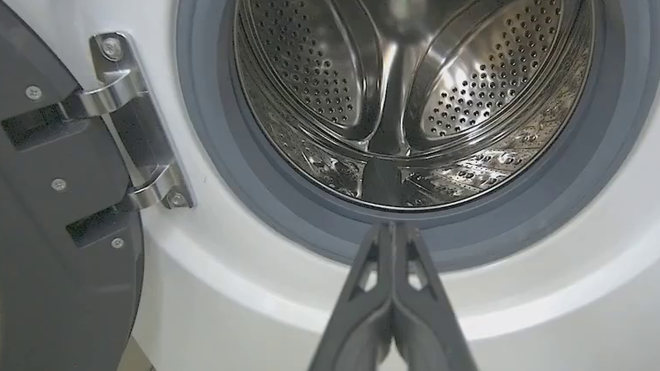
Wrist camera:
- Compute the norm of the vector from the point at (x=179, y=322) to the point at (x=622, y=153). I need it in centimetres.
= 43.5
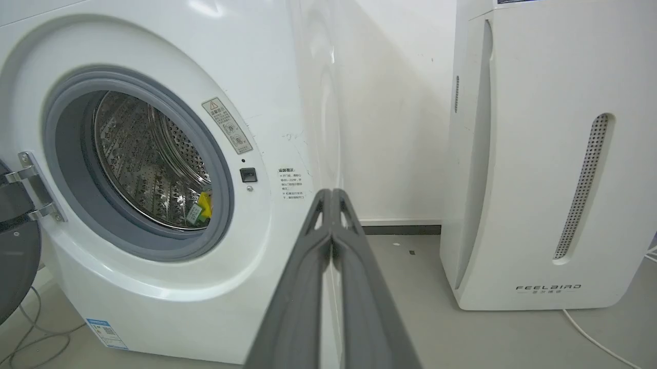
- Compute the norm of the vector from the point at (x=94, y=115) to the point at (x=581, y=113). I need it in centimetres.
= 86.8
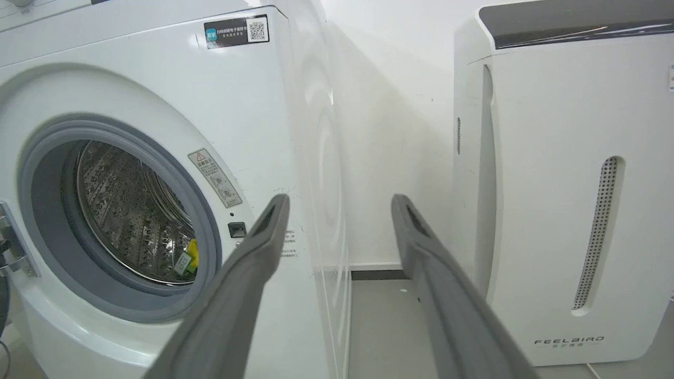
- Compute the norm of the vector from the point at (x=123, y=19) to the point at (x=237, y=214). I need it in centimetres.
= 24.8
